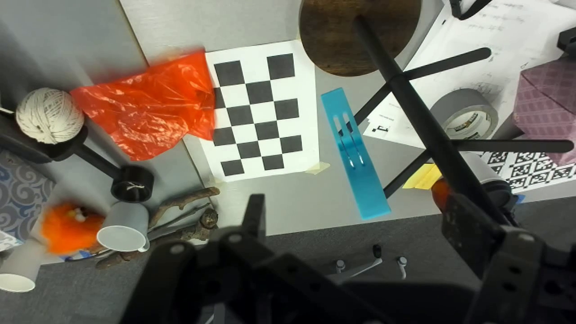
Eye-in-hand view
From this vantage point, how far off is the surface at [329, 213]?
approx. 78.8 centimeters
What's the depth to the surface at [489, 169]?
approx. 63.1 centimeters
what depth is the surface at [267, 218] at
approx. 77.6 centimeters
